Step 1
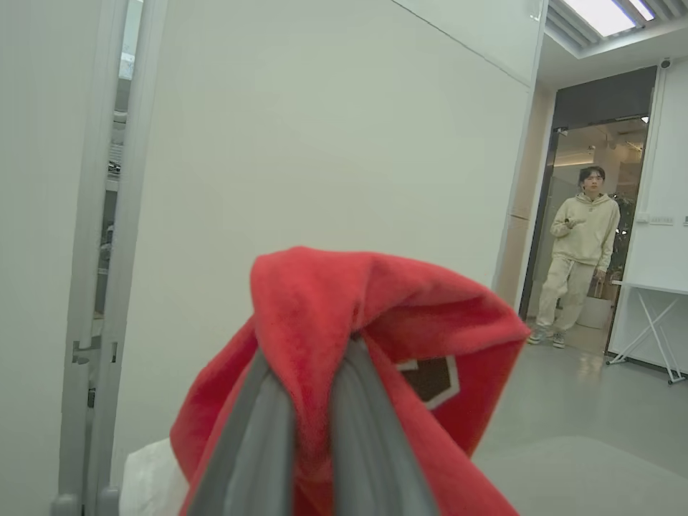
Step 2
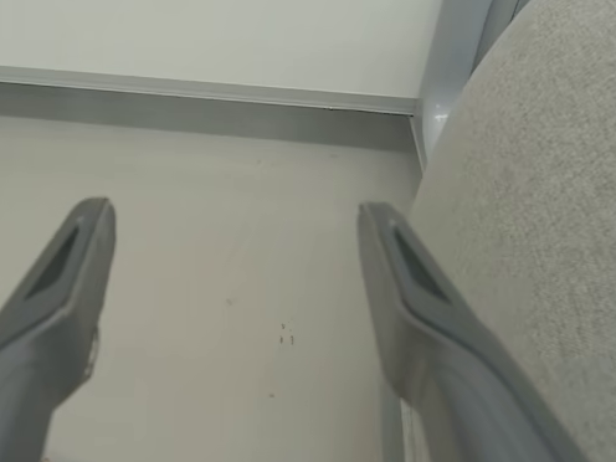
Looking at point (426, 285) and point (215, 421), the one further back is point (215, 421).
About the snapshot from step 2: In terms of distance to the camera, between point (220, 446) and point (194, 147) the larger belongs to point (194, 147).
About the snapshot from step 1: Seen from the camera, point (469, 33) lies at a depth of eighty-three centimetres.
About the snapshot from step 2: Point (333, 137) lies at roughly sixty-seven centimetres from the camera.
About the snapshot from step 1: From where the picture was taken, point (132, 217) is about fifty-one centimetres away.
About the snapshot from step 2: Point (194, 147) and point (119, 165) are eight centimetres apart.
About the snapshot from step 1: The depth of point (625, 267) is two hundred ninety-six centimetres.
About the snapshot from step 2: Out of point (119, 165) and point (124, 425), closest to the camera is point (124, 425).
